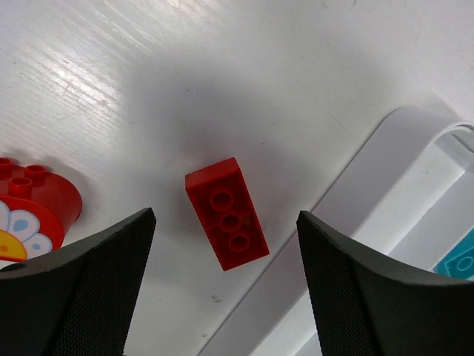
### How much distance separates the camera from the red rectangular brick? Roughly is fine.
It's roughly 6 inches from the lens.

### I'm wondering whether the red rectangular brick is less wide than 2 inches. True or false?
true

